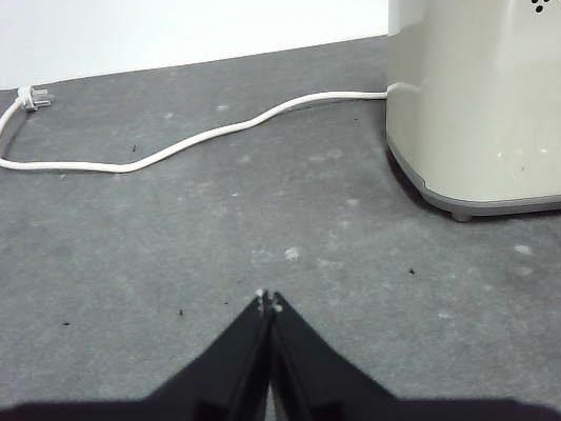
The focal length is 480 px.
### Is it the case that point (342, 246) lies farther from the camera than point (302, 308)?
(A) Yes (B) No
A

### What distance separates point (535, 244) from the camera?
(A) 0.112m (B) 0.307m (C) 0.186m
B

### What is the depth value of point (333, 28)?
(A) 1.465m (B) 0.730m
B

### What's the camera's distance to point (244, 23)?
(A) 1.227m (B) 0.710m
B

### Point (182, 349) is how far from the camera?
(A) 0.267m (B) 0.403m
A

### distance from camera to point (301, 307)?
(A) 0.283m (B) 0.610m
A

